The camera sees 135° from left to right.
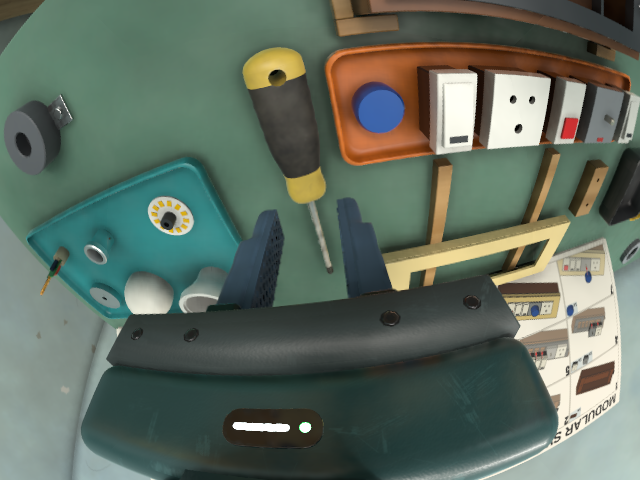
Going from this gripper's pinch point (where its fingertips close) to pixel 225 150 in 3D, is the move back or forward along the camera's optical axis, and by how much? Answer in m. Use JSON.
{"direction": "forward", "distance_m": 0.020}

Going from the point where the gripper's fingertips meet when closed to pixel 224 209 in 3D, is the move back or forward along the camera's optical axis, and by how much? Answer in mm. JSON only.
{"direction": "forward", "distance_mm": 49}

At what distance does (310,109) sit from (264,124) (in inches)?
1.02

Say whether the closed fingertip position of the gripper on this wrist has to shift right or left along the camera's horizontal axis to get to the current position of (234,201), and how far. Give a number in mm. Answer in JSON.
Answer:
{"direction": "left", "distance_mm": 61}

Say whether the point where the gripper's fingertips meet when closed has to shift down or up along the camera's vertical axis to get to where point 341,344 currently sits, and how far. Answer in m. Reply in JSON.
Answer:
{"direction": "down", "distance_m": 0.034}

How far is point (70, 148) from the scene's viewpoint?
0.479ft

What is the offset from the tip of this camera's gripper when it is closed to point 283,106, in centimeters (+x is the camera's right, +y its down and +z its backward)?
(-1.3, -5.6, 2.6)

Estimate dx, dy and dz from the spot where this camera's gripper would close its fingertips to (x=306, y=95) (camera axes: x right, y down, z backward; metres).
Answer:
(-0.001, -0.063, 0.025)

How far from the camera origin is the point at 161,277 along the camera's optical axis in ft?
0.852

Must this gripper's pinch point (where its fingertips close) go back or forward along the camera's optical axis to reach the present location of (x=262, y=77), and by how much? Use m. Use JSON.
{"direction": "back", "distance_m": 0.040}

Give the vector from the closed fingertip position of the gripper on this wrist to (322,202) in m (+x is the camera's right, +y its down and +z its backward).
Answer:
(0.008, -0.018, -0.059)

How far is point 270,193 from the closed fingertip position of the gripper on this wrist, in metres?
0.063

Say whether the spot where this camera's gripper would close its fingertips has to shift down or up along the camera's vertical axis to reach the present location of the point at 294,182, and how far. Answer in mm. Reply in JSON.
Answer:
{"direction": "up", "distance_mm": 25}

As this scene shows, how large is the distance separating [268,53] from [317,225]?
0.430 feet

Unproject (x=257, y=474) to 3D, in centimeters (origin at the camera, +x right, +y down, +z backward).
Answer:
(-1.1, 3.9, -3.3)

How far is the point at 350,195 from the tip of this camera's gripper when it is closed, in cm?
6.7

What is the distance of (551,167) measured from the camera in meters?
0.176

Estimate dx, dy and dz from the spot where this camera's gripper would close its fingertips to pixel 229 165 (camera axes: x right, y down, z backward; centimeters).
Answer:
(-5.8, -4.1, -2.9)

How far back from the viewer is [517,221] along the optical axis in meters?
0.240

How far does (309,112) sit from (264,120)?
0.024m
